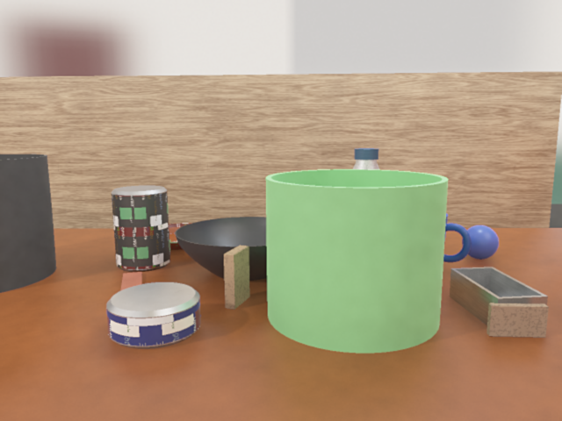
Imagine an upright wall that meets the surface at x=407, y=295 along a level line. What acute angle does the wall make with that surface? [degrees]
approx. 0 degrees
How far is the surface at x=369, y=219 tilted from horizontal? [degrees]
approx. 90 degrees
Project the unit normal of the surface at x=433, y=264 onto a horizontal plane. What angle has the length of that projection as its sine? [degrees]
approx. 90 degrees
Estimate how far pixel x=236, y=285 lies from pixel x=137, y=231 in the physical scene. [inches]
approx. 8 inches
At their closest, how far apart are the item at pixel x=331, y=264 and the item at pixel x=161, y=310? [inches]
approx. 3 inches
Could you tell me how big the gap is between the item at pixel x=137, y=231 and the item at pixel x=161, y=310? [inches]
approx. 6 inches
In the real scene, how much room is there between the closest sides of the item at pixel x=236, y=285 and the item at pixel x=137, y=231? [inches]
approx. 6 inches
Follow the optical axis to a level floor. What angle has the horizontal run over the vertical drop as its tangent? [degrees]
approx. 80 degrees
